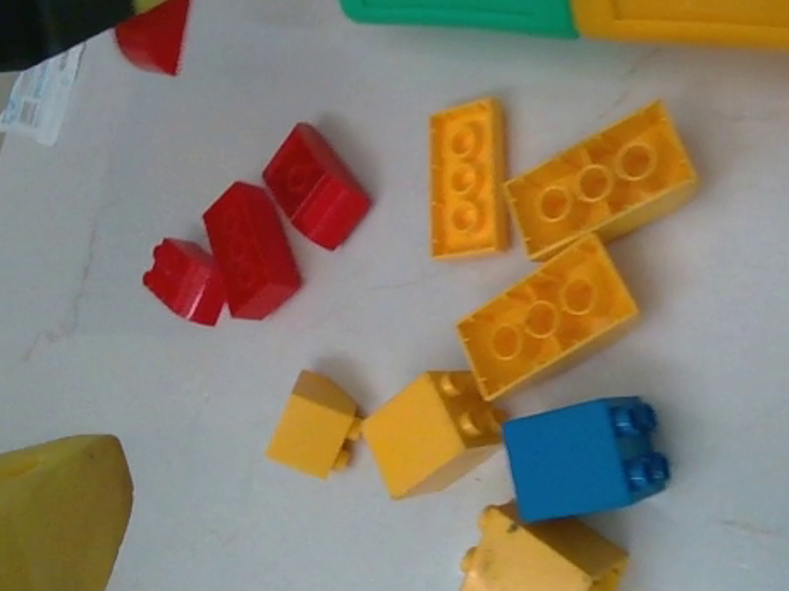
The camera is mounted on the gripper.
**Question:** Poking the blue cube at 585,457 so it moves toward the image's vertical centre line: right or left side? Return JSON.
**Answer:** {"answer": "right"}

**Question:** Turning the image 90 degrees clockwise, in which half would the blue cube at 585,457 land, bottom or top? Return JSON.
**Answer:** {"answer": "bottom"}

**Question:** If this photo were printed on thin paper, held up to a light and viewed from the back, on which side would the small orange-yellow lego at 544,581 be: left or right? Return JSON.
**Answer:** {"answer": "left"}

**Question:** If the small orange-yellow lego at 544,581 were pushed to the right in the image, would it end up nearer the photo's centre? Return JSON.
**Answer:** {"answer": "no"}

